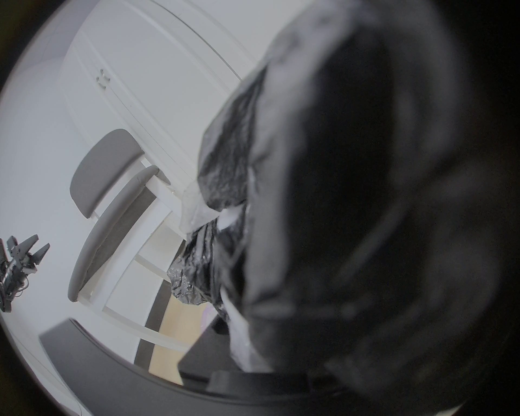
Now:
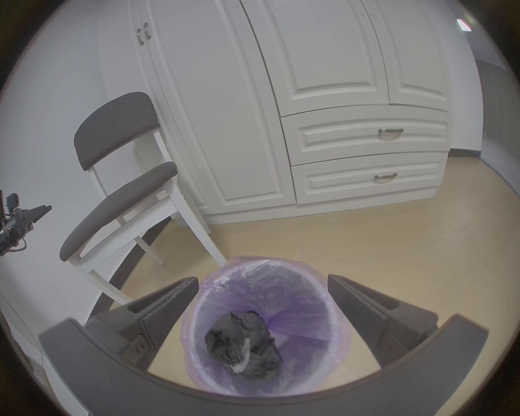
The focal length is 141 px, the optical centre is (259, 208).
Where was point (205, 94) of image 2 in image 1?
[174, 104]
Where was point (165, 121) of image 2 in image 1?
[149, 146]
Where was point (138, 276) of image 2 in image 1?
[173, 310]
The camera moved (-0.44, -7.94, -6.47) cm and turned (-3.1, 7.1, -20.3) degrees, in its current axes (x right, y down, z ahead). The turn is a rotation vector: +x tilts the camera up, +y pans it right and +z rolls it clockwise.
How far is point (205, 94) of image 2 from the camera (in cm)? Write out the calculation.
Match in image 1: (174, 104)
Lens distortion: too large to triangulate
Depth by eye ≈ 39.4 cm
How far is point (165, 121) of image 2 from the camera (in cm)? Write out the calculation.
Match in image 1: (149, 146)
Lens distortion: too large to triangulate
Depth by eye ≈ 46.6 cm
